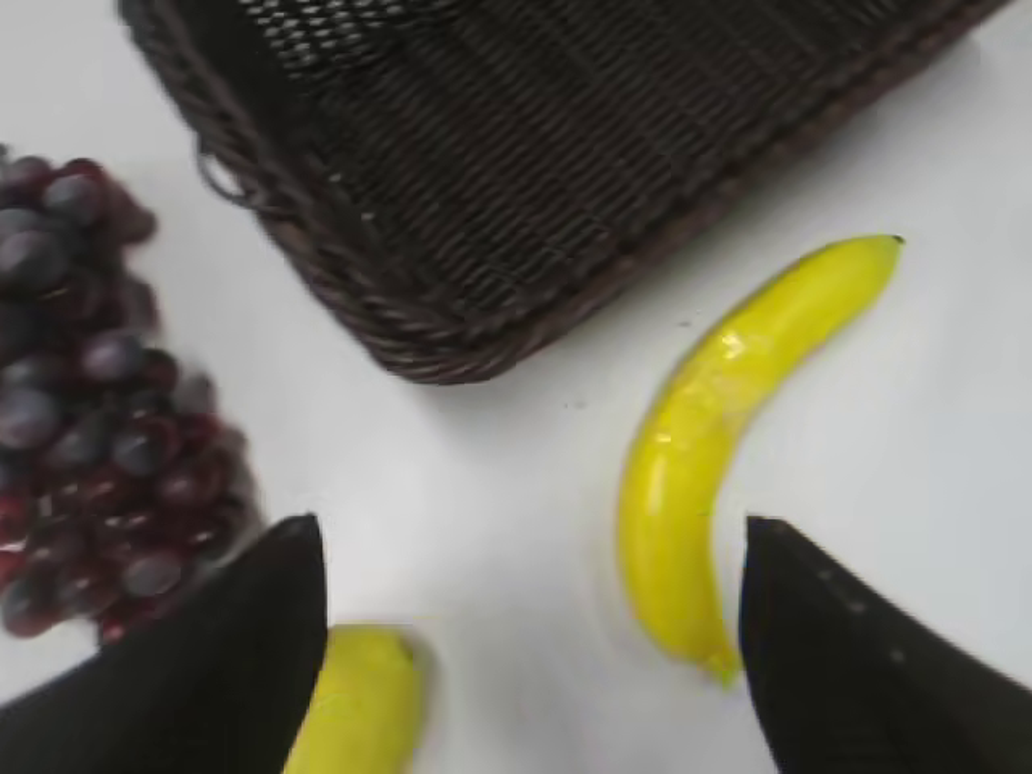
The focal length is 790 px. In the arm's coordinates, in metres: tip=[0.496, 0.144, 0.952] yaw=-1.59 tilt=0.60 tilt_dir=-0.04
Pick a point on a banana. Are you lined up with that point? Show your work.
Banana: at (718, 437)
Going straight down, the gripper lands at: (516, 566)
Error right in the image ≈ 0.078 m
Error up in the image ≈ 0.049 m
Image right, in the arm's axes = (cos(yaw), sin(yaw)) = (cos(-1.59), sin(-1.59)) = (-0.019, -1.000)
Image up, in the arm's axes = (-sin(yaw), cos(yaw)) = (1.000, -0.019)
Move = error right × image right + error up × image up = 0.078 × (-0.019, -1.000) + 0.049 × (1.000, -0.019) = (0.048, -0.079) m
Goal = tip + move = (0.496, 0.144) + (0.048, -0.079) = (0.544, 0.065) m
Length of the move = √(0.048² + (-0.079)²) = 0.092 m
Lined up (within 0.02 m)? 0.092 ≥ 0.02, so no
